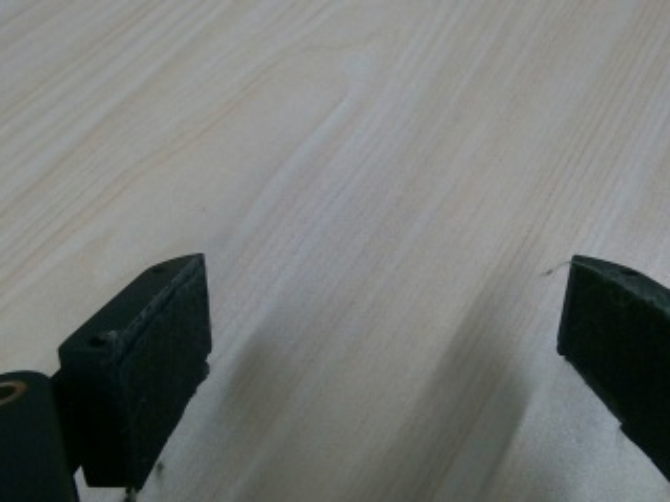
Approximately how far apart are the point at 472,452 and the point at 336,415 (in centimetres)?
3.4

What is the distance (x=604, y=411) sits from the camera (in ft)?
0.359

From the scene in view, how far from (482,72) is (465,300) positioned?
82mm

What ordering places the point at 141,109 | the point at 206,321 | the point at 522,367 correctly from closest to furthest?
the point at 206,321 < the point at 522,367 < the point at 141,109

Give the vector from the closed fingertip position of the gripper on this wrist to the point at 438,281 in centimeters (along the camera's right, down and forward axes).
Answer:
(1.6, 0.1, 1.1)

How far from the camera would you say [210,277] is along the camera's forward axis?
126 mm

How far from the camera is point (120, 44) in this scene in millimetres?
163

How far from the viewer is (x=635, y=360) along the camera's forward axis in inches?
2.98

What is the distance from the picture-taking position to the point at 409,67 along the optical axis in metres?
0.155

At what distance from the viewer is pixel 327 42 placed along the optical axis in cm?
16.0

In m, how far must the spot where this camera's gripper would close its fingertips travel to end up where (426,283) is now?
0.017

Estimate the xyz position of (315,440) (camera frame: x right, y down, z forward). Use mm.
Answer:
(-5, 46, 109)

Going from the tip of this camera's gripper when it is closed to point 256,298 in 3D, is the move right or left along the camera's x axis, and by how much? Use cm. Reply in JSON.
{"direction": "left", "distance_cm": 3.3}

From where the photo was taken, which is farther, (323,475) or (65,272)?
(65,272)

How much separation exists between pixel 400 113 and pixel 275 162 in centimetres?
4.4

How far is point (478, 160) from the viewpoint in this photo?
0.139m

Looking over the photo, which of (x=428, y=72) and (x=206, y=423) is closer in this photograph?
(x=206, y=423)

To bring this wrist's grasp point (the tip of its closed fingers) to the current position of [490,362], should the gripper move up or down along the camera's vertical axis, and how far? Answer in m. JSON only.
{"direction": "down", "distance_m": 0.021}

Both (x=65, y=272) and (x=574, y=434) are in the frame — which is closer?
(x=574, y=434)

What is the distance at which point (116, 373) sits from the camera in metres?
0.063

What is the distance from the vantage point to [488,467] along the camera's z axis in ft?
0.346

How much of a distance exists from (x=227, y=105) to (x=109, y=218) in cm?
5.1

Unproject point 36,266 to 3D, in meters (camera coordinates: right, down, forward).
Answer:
(-0.084, 0.004, 0.129)

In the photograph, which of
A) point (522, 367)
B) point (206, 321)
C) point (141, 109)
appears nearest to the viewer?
point (206, 321)

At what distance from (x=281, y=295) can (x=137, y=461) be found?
61mm

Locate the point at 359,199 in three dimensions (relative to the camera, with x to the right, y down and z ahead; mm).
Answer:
(7, -15, 135)

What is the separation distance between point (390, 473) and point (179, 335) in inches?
2.37
